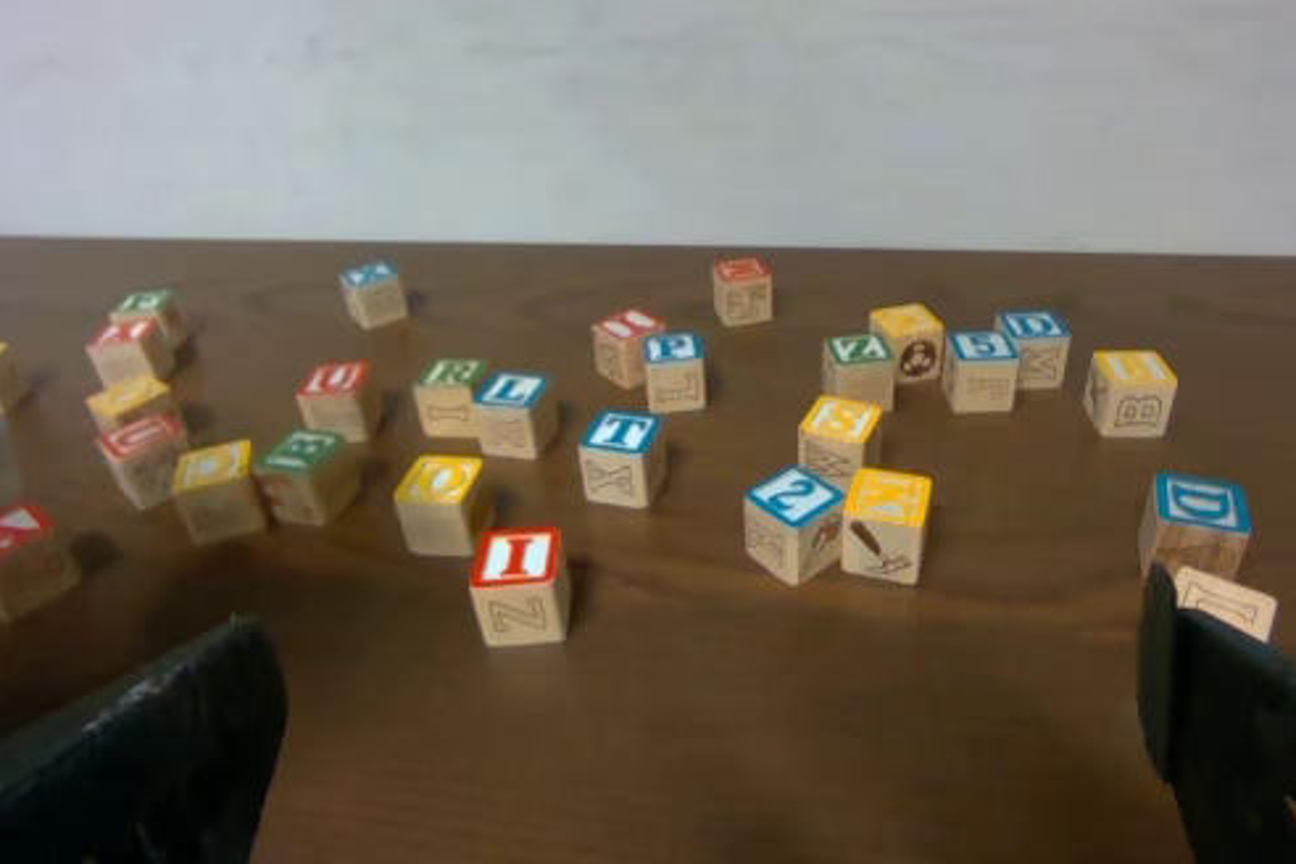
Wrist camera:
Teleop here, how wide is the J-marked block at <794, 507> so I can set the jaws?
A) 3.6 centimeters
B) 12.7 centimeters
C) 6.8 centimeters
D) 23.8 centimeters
A) 3.6 centimeters
